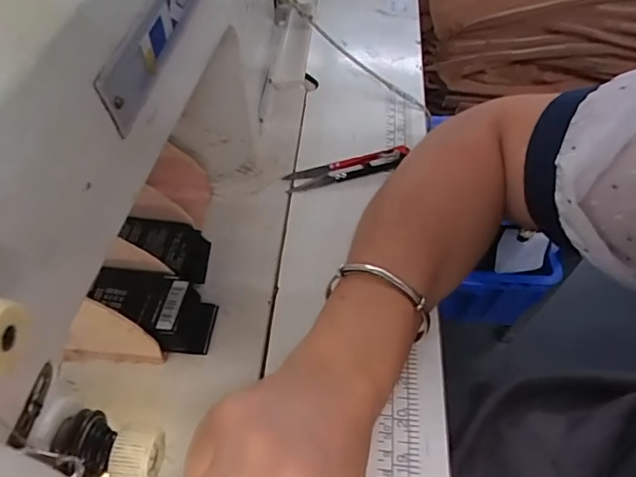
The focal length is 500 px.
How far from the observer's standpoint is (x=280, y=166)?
0.41 metres

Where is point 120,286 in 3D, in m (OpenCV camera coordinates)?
(-0.121, 0.030, 0.303)

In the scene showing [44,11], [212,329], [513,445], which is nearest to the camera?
[44,11]

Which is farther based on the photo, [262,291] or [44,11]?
[262,291]

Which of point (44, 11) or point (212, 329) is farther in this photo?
point (212, 329)

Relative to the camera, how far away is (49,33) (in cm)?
14.1

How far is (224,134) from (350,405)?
214mm

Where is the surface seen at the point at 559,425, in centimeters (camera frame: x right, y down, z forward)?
(21.5, 16.6, 44.1)

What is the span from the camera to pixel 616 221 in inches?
11.29

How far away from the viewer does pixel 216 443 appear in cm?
20.5

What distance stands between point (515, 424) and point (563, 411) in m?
0.05

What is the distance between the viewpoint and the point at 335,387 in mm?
239

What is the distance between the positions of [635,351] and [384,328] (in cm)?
106.6

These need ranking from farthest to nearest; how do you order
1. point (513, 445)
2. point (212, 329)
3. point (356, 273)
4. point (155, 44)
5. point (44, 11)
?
point (513, 445) → point (212, 329) → point (356, 273) → point (155, 44) → point (44, 11)

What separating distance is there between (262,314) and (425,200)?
5.18 inches

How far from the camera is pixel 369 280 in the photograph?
0.28 metres

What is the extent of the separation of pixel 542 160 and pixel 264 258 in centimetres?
19.5

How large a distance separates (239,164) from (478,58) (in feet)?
1.18

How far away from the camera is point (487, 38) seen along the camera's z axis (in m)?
0.58

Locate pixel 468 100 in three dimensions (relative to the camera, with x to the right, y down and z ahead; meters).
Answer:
(0.187, -0.172, 0.615)

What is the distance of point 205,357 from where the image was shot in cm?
31.0

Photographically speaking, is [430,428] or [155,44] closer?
[155,44]

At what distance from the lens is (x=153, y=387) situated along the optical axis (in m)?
0.30
